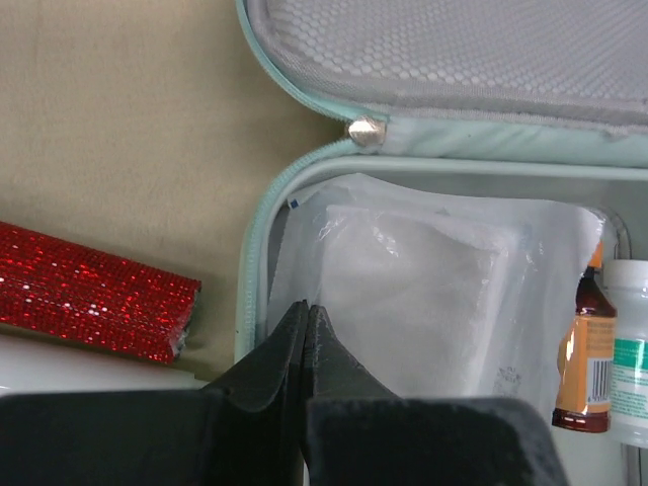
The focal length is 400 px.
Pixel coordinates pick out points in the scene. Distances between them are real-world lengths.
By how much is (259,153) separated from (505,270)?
136mm

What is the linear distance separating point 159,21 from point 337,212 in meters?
0.139

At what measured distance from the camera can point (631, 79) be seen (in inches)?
6.62

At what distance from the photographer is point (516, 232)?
0.599 feet

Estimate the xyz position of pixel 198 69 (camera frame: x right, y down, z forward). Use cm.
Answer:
(-6.8, -9.2, 20.3)

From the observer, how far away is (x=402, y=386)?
182 millimetres

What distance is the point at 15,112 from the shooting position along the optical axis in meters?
0.183

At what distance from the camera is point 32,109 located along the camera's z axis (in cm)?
18.4

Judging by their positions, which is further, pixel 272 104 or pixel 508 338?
pixel 272 104

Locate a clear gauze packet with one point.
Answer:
(425, 293)

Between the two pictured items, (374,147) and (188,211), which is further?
(188,211)

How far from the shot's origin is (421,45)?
0.146 metres

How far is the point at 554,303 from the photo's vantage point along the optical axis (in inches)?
7.47

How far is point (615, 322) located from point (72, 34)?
1.008 feet

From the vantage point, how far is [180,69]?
201mm

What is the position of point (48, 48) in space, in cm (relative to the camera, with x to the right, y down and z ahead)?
(-13.5, -9.5, 18.7)

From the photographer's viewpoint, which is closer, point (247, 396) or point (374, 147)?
point (247, 396)

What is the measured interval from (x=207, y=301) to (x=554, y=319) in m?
0.172
